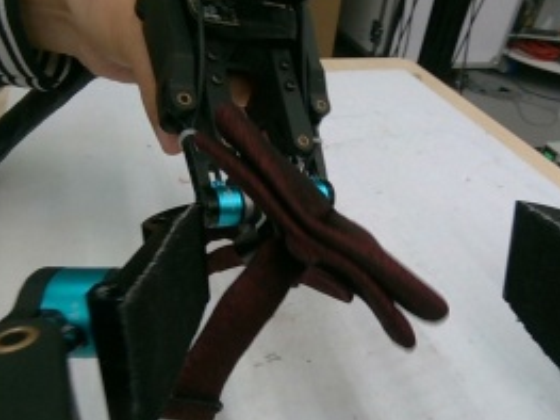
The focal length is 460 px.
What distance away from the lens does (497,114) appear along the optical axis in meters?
2.112

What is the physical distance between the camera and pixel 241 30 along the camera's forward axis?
19.4cm

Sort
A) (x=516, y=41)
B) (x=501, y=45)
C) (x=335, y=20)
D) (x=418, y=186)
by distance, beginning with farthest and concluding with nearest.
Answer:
(x=516, y=41), (x=501, y=45), (x=335, y=20), (x=418, y=186)

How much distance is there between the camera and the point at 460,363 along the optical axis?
0.275 metres

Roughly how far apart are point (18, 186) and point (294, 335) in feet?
0.835

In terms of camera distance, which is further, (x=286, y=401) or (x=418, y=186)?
(x=418, y=186)

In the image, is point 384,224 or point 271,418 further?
point 384,224

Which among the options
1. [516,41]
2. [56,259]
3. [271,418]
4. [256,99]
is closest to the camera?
[256,99]

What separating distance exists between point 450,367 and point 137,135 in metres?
0.343

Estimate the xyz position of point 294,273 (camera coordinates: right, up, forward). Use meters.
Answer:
(0.005, -0.022, 0.161)

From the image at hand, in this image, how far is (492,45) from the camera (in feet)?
7.376

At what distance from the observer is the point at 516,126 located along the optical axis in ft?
6.689

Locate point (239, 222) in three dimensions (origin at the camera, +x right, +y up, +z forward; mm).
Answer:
(-15, -5, 181)

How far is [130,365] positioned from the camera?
0.207 ft

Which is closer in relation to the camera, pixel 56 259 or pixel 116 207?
pixel 56 259

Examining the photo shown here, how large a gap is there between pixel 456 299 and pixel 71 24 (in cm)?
29.0

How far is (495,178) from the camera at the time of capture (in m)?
0.453

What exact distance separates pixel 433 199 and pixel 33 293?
38.6 centimetres

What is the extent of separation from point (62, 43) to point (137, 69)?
86 mm

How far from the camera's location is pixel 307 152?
7.72 inches

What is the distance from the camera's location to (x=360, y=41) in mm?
2184

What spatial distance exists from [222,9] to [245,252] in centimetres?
10.0

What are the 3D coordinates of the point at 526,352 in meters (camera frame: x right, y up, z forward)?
(0.159, -0.092, 0.285)
